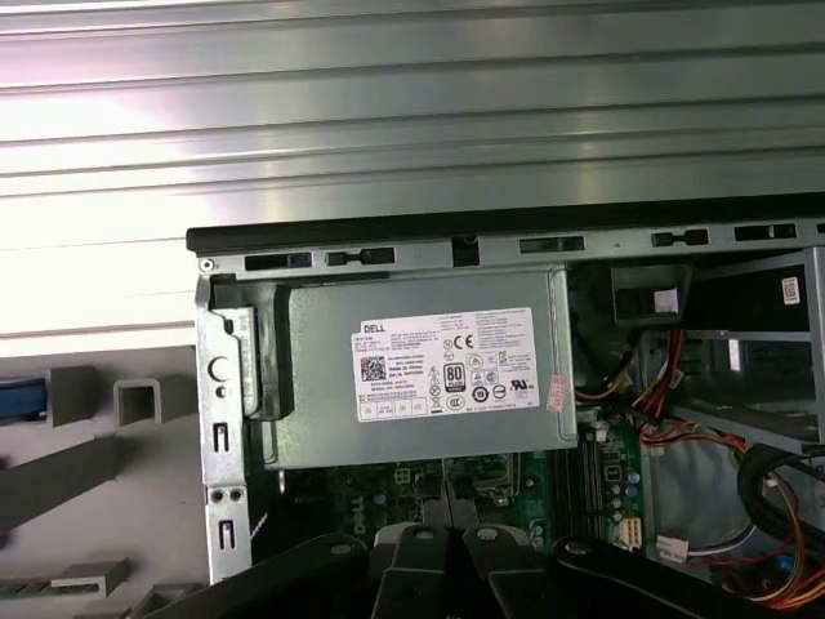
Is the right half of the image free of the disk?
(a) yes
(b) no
a
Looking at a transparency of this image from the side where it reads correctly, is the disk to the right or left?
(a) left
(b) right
a
